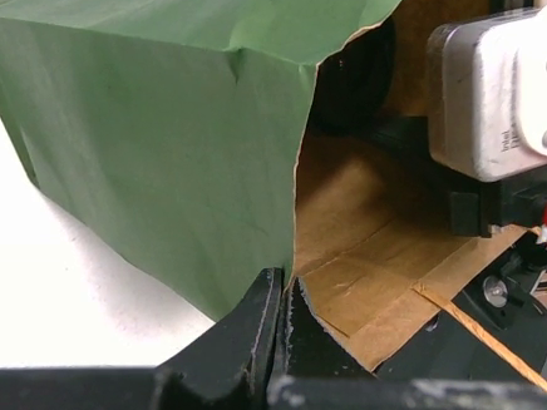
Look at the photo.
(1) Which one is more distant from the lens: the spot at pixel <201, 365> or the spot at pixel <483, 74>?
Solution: It's the spot at pixel <483, 74>.
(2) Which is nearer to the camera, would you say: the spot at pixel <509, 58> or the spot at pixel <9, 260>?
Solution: The nearer one is the spot at pixel <509, 58>.
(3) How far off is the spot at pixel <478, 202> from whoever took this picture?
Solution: 5.6 inches from the camera.
